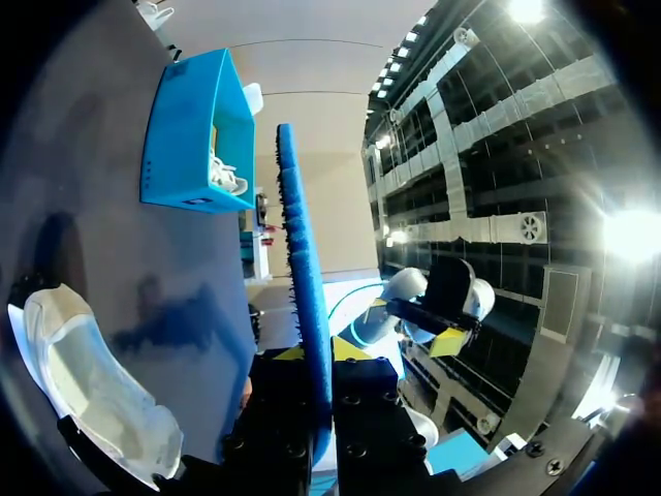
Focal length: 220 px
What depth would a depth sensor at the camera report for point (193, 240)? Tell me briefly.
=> 0.47 meters, roughly.
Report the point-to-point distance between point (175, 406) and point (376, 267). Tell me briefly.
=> Best guess: 2.40 meters.
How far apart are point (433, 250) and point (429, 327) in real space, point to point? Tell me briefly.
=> Approximately 5.34 meters.
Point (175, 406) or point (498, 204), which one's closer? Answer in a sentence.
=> It looks like point (175, 406) is nearer.
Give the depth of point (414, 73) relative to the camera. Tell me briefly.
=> About 4.09 meters from the camera.
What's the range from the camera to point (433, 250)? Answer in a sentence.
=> The depth is 5.00 meters.
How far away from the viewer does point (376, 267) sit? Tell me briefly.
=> About 2.50 meters from the camera.
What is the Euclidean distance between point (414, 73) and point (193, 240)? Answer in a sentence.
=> It comes to 6.62 meters.
